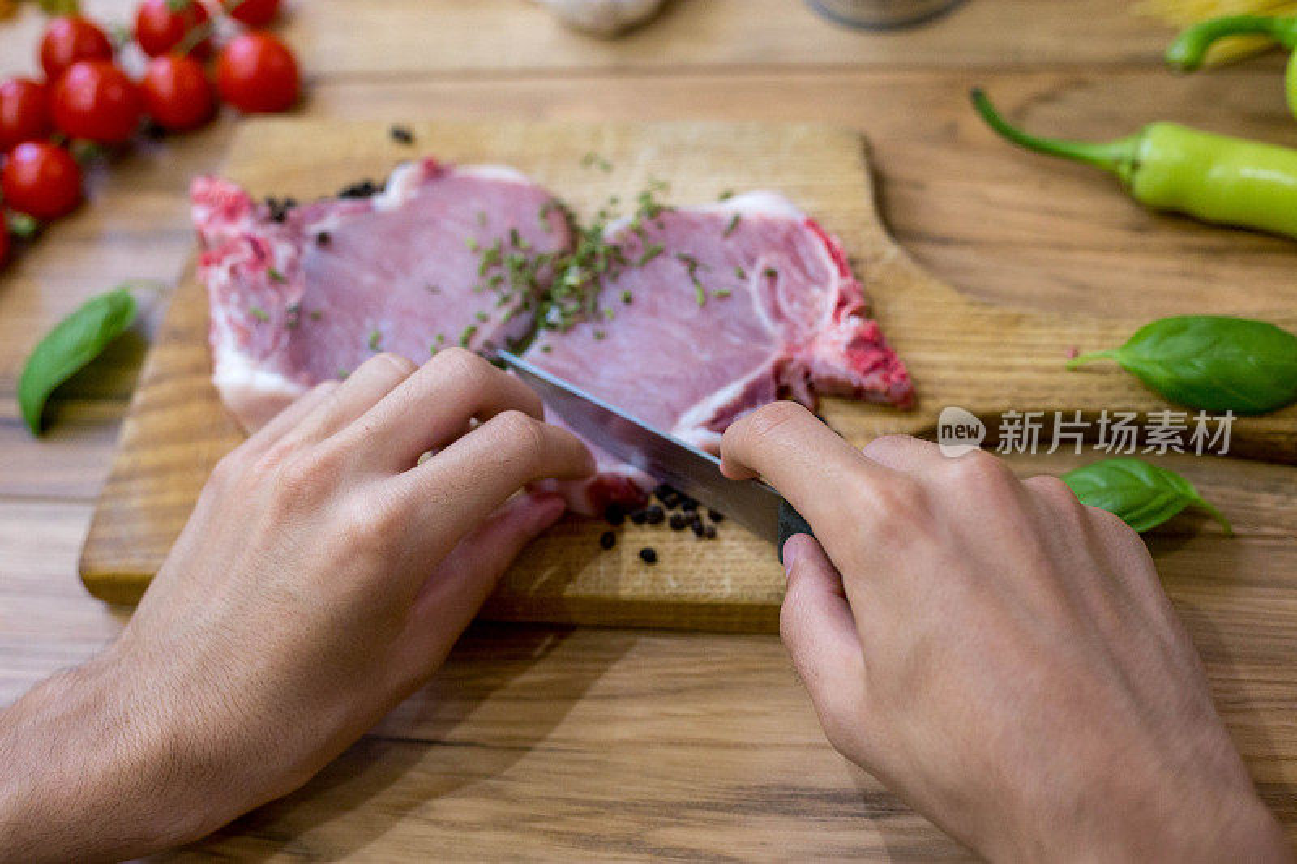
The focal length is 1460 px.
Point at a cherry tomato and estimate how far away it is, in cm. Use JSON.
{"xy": [96, 102], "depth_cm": 54.4}
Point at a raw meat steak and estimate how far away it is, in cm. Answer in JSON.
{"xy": [722, 325], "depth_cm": 45.7}
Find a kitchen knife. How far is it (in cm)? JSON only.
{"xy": [665, 457], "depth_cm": 42.0}
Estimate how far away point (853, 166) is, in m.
0.498
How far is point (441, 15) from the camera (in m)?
0.589
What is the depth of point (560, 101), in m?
0.556
